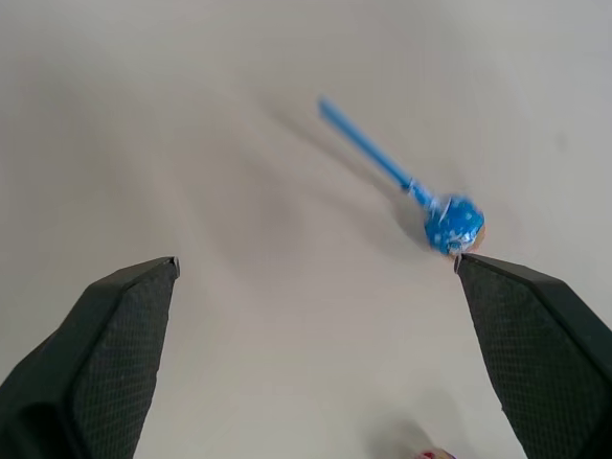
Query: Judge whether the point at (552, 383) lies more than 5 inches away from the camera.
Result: no
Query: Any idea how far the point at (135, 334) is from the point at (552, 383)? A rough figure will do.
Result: 3 inches
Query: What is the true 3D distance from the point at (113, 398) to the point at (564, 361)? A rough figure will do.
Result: 3 inches
